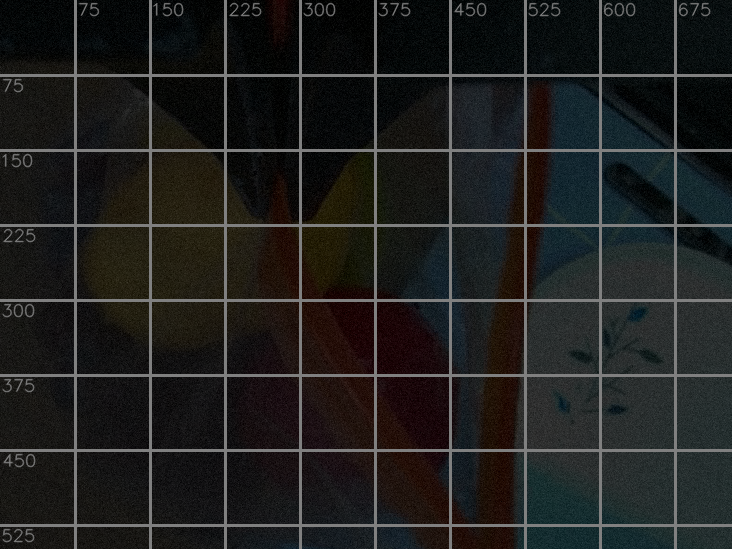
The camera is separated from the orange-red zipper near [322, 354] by 12.2 centimetres.
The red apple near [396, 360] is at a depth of 22.0 centimetres.
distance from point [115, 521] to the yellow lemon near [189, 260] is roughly 17.6 centimetres
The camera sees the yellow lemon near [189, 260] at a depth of 20.6 centimetres.
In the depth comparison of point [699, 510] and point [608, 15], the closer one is point [608, 15].
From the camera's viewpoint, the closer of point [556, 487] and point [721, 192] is point [556, 487].
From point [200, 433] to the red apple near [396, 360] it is 13.1 centimetres.
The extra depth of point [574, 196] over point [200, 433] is 10.0 centimetres.
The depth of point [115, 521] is 32.2 centimetres.
